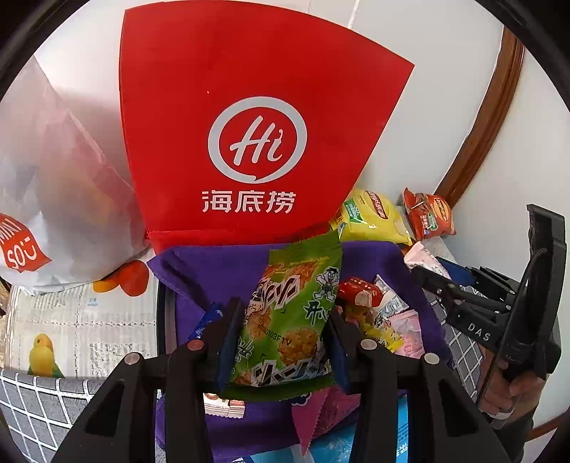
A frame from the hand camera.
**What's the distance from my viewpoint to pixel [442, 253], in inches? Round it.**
Around 16 in.

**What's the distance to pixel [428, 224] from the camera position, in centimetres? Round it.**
Around 40 cm.

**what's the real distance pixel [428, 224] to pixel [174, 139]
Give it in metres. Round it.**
Around 0.49 m.

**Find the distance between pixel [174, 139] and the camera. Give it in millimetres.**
Around 142 mm.

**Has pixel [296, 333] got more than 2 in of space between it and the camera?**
Yep.

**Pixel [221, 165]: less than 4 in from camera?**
Nope.

